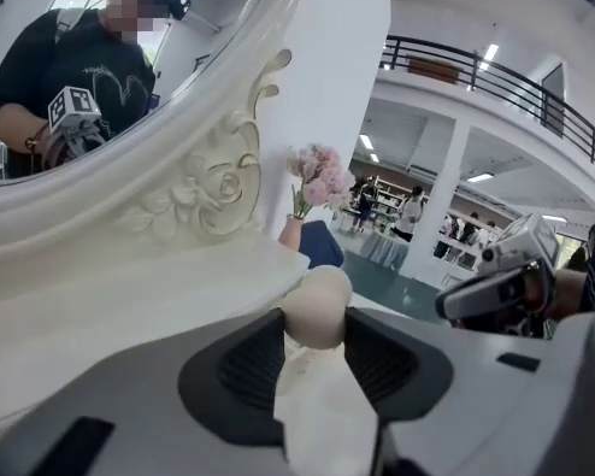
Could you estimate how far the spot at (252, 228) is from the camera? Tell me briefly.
350 mm.
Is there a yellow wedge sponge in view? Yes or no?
No
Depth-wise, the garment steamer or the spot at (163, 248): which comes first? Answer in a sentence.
I can't spot any garment steamer.
